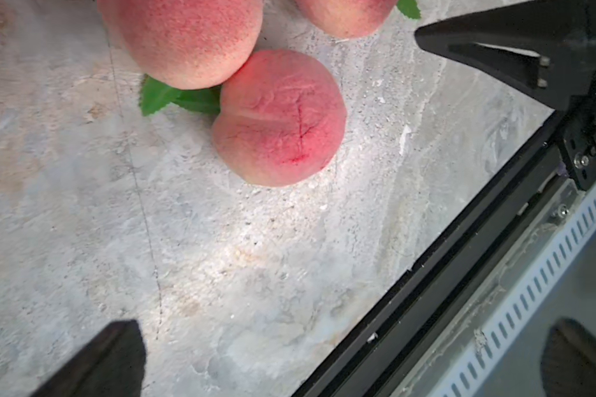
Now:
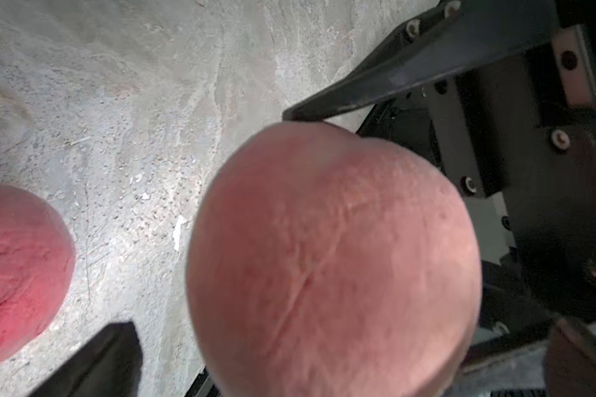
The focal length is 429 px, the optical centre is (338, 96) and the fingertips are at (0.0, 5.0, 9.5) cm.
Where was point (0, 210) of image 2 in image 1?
[308, 64]
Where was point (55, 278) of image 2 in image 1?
[339, 124]
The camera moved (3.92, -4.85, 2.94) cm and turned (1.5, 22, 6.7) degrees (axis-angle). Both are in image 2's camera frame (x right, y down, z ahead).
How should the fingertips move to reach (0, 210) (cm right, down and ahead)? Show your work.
Same point in image 1: (308, 64)
Lens distortion: small
Without the rotation = (308, 64) rotated by (-1.5, -22, -6.7) degrees = (126, 87)
Parallax in x = 126 − 0 = 126 px
Pixels from centre = 126 − 338 = -212 px
Depth = (focal length × move right − pixels from centre × move ahead) ÷ parallax = (429 × 3.92 − (-212) × 2.94) ÷ 126 = (1681.68 − (-623.28)) ÷ 126 = 2304.96 ÷ 126 = 18.3 cm
Right of the camera ≈ -14.4 cm
Down from the camera ≈ 4.5 cm
From the fingertips = (right, down, depth) − fingertips = (-14.4, 4.5, 18.3) − (0.0, 5.0, 9.5) = (-14.4, -0.5, 8.8) cm
Between the fingers? no
